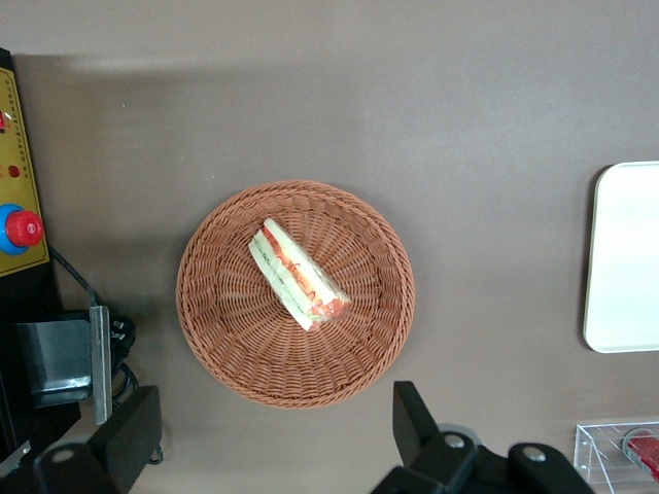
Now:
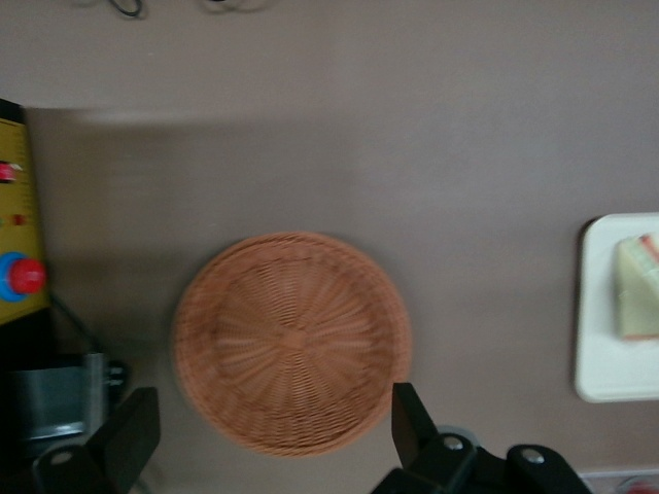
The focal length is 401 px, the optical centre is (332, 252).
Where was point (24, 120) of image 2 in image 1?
[14, 67]
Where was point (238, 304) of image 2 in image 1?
[240, 257]
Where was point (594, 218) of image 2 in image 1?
[608, 166]
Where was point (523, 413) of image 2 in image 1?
[528, 366]
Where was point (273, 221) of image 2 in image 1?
[274, 172]
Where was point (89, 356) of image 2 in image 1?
[93, 309]
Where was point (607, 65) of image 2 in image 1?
out of view
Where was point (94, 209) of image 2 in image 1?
[91, 161]
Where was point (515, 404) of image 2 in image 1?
[520, 358]
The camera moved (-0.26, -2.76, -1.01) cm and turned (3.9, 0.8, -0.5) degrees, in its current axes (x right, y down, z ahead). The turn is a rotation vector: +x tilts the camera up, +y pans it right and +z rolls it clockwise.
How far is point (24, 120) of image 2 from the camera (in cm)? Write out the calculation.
Match in image 1: (14, 67)
Lens distortion: small
With the camera's turn undone = (14, 67) rotated by (-3.9, -0.8, 0.5) degrees = (16, 95)
Parallax in y = 95 − 120 = -25 px
Pixels from centre = 95 − 252 = -157 px
Depth = (focal length × move down − pixels from centre × move ahead) ÷ parallax = (401 × (-2.76) − (-157) × (-1.01)) ÷ (-25) = (-1106.76 − 158.57) ÷ (-25) = -1265.33 ÷ (-25) = 50.6 cm
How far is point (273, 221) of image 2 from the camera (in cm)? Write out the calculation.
Match in image 1: (274, 172)
Lens distortion: small
With the camera's turn undone = (274, 172) rotated by (-3.9, -0.8, 0.5) degrees = (270, 199)
Parallax in y = 199 − 221 = -22 px
Pixels from centre = 199 − 252 = -53 px
Depth = (focal length × move down − pixels from centre × move ahead) ÷ parallax = (401 × (-2.76) − (-53) × (-1.01)) ÷ (-22) = (-1106.76 − 53.53) ÷ (-22) = -1160.29 ÷ (-22) = 52.7 cm
